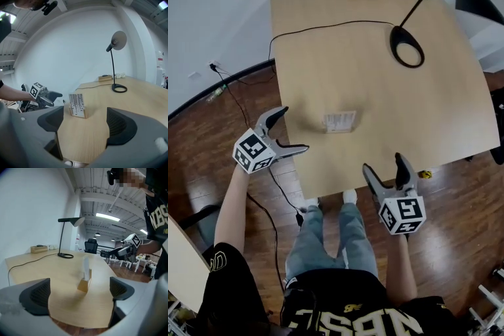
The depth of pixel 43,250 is 58.2 cm.
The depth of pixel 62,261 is 40.3 cm.
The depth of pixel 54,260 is 39.2 cm.
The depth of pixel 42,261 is 32.4 cm.
